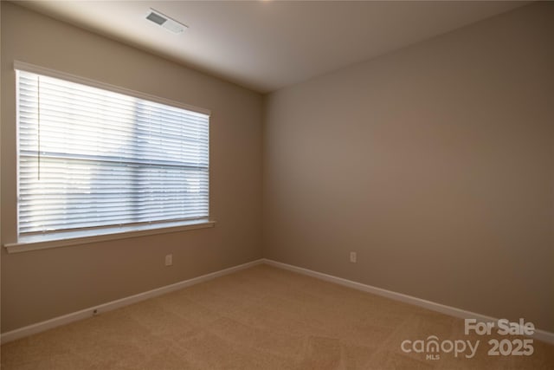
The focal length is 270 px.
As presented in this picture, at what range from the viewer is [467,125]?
2506 millimetres

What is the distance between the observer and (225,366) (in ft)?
6.13

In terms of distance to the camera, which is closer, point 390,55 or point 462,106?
point 462,106

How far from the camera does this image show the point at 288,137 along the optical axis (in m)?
3.98

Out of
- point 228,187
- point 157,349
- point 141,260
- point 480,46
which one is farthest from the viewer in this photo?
point 228,187

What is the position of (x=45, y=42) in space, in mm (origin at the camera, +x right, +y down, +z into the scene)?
(-1980, -1221, 2318)

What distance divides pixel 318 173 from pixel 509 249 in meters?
2.08

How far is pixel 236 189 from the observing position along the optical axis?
3945 mm

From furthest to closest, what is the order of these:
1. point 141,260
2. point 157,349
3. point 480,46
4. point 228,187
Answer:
point 228,187 > point 141,260 > point 480,46 > point 157,349

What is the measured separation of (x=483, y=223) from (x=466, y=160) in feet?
1.93

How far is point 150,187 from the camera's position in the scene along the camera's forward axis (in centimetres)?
307

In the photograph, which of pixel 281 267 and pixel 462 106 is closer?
pixel 462 106

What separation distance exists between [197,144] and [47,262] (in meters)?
1.93

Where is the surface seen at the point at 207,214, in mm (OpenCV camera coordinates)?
(-926, 391, 3602)

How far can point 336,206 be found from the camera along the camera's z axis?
11.3 feet

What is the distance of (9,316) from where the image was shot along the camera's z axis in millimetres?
2145

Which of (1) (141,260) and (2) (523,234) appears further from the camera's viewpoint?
(1) (141,260)

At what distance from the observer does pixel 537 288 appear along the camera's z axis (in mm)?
2188

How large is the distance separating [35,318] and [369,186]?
134 inches

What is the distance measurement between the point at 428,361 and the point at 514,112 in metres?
2.12

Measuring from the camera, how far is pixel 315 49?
115 inches

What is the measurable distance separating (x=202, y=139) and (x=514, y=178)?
329cm

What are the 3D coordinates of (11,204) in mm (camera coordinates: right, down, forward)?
(-2120, 152, 2166)
